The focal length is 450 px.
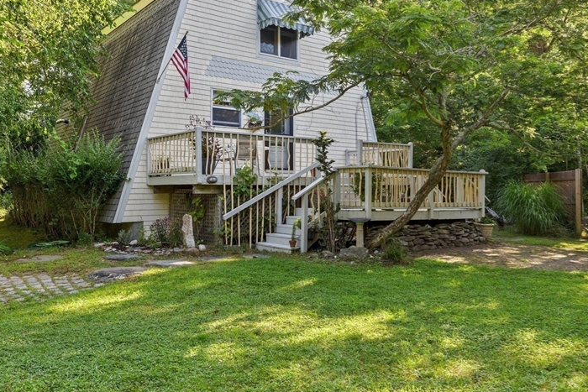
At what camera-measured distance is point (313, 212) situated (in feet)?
28.5

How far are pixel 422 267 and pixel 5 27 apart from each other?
9873 mm

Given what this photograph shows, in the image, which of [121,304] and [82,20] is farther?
[82,20]

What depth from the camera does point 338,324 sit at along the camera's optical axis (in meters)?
4.36

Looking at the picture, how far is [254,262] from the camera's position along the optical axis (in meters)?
7.42

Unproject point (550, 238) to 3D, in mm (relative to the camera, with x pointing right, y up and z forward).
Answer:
(6585, -1095, 11359)

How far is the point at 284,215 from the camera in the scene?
30.9 ft

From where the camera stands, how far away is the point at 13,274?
701 centimetres

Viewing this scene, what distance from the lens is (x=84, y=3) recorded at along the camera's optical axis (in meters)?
11.1

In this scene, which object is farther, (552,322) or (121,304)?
(121,304)

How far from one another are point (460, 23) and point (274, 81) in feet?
10.1

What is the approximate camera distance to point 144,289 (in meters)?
5.85

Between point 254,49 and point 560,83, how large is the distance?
7247 mm

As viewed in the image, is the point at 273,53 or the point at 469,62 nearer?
the point at 469,62

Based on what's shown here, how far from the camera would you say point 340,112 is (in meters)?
12.8

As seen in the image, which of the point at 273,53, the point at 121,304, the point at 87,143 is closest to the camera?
the point at 121,304

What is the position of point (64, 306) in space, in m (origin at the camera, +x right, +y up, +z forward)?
(-2.59, -1.25, 5.14)

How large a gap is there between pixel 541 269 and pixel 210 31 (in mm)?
8719

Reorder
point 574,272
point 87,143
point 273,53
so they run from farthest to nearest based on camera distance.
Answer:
point 273,53, point 87,143, point 574,272

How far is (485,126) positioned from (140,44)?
8.82 meters

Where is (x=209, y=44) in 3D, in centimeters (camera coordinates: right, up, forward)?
(-204, 366, 1078)

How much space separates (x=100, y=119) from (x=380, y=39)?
9.02 metres

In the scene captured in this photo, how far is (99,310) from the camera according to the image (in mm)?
4977
